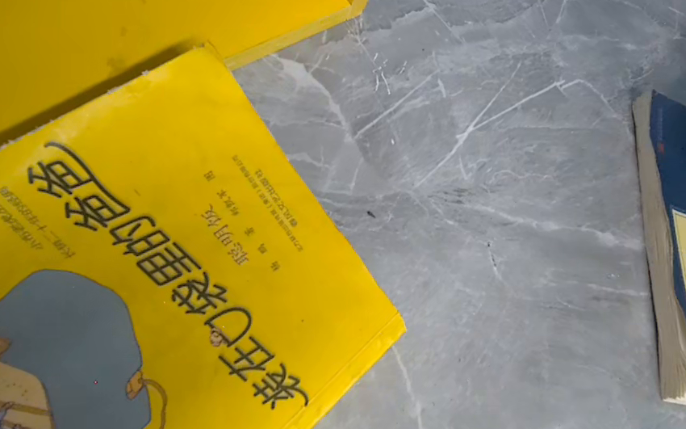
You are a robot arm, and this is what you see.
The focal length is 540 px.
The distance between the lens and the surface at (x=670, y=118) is 33.1 cm.
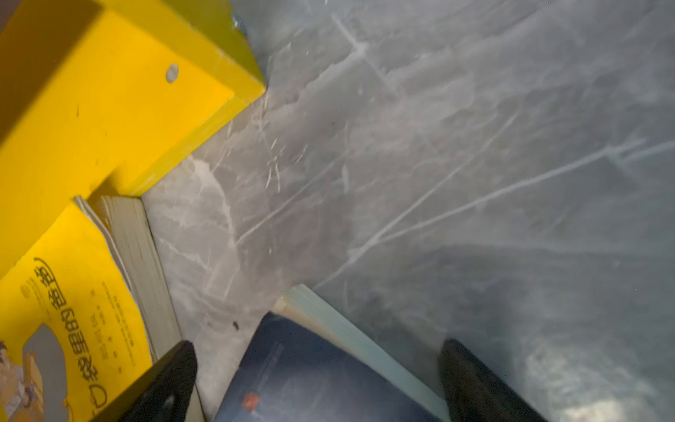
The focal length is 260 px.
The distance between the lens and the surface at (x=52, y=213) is 16.8 cm.
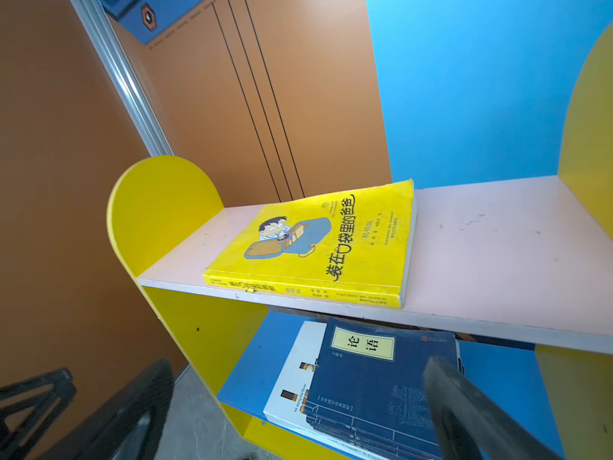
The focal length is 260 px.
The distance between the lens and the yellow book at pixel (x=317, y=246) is 26.1 cm.
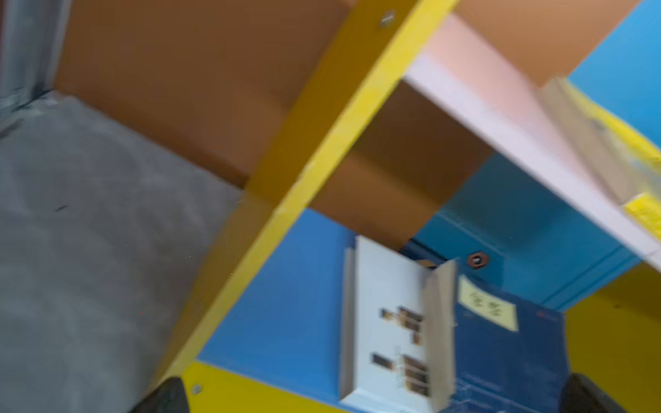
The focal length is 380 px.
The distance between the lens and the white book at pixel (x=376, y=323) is 38.7 cm.
